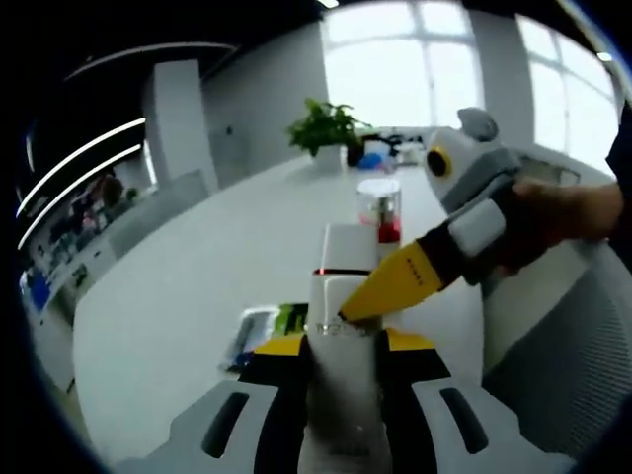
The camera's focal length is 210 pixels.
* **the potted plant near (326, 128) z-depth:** 0.868 metres
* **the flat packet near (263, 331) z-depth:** 0.247 metres
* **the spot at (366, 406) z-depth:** 0.083 metres
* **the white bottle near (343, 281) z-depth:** 0.115 metres
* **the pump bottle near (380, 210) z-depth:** 0.170 metres
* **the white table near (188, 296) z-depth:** 0.321 metres
